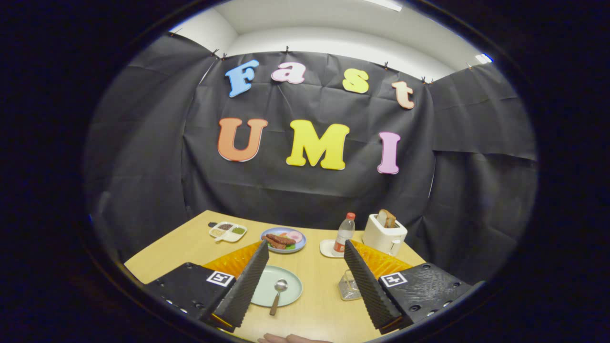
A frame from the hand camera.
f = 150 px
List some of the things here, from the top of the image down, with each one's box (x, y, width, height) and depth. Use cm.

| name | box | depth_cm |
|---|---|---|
| colorful foam letter | [225, 60, 34, 38] | 81.3 |
| colorful foam letter | [271, 62, 35, 22] | 81.7 |
| colorful foam letter | [343, 68, 26, 25] | 82.6 |
| colorful foam letter | [391, 81, 24, 28] | 81.2 |
| colorful foam letter | [218, 118, 50, 44] | 87.7 |
| colorful foam letter | [286, 120, 64, 50] | 88.7 |
| colorful foam letter | [377, 132, 23, 42] | 88.1 |
| bread slice | [377, 209, 19, 19] | 57.1 |
| plastic bottle | [332, 212, 24, 45] | 51.5 |
| white toaster | [362, 214, 45, 42] | 46.7 |
| white divided seasoning dish | [209, 222, 38, 20] | 57.2 |
| white tray | [320, 240, 23, 18] | 60.9 |

